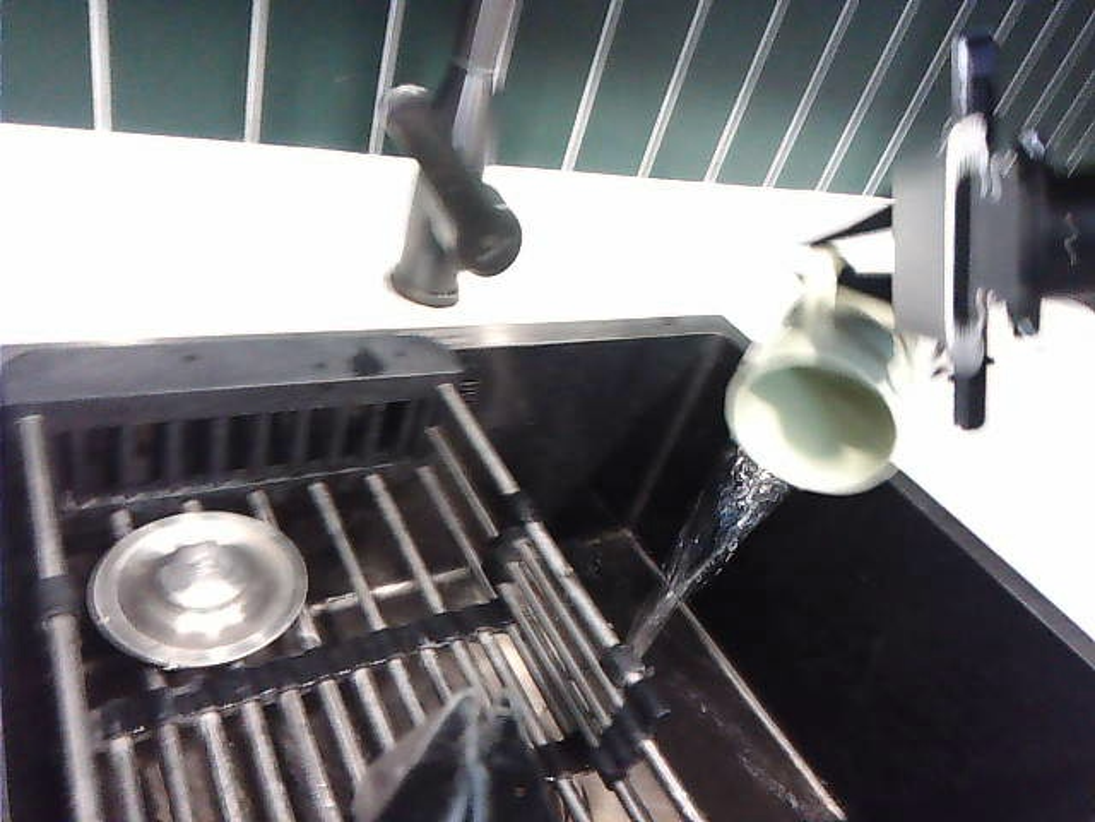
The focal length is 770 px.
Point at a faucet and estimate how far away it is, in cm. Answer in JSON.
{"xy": [462, 226], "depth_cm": 40.0}
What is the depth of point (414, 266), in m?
0.47
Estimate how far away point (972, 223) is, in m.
0.27
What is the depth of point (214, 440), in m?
0.38
